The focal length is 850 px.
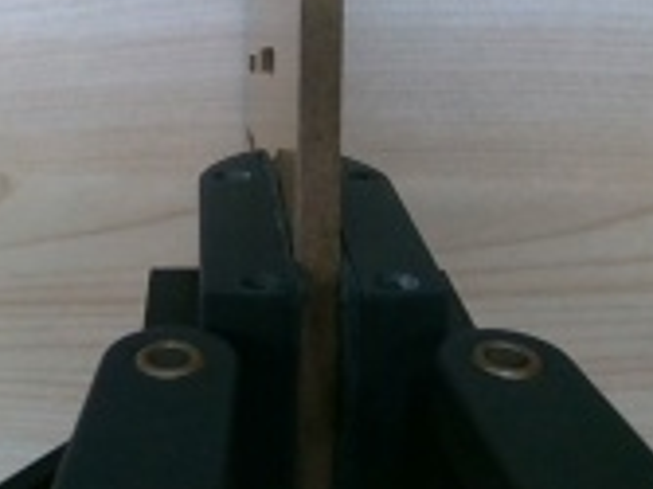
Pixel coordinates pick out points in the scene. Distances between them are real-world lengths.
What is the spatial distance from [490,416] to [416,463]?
1.5 cm

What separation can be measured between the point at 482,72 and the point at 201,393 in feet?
0.537

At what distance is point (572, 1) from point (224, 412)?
0.580 feet

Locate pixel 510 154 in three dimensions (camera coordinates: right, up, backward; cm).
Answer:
(4.5, 2.3, -21.9)

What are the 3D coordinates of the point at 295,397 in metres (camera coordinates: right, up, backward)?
(-0.003, -0.014, -0.080)

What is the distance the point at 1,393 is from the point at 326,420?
0.173 meters

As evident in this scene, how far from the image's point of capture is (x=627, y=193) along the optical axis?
0.221 m

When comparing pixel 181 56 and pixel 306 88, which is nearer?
pixel 306 88

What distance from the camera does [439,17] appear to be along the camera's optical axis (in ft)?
0.698

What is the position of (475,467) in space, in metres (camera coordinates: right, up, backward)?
(0.011, -0.017, -0.068)

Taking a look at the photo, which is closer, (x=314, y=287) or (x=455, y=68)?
(x=314, y=287)

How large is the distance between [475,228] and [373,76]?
1.82 inches

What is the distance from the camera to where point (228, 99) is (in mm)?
215

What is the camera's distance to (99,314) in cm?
22.4

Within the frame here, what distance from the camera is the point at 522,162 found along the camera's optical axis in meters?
0.219

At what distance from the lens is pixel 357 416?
79 millimetres

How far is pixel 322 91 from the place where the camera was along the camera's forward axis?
7.9 centimetres

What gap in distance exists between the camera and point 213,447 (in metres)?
0.062

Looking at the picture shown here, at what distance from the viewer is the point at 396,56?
0.214 meters

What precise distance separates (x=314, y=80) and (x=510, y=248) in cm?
15.2

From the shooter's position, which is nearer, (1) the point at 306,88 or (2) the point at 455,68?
(1) the point at 306,88
